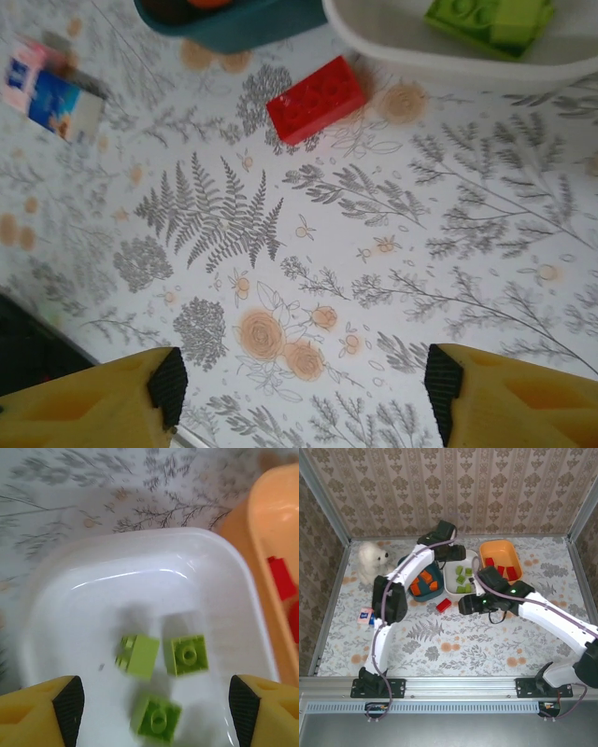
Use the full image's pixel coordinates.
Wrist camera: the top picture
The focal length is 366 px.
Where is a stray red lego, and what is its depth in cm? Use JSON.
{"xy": [317, 98], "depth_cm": 24.9}
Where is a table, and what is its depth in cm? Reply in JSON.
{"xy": [392, 280], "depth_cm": 25.0}
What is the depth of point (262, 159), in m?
0.292
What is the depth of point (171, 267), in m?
0.329
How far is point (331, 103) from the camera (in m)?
0.246
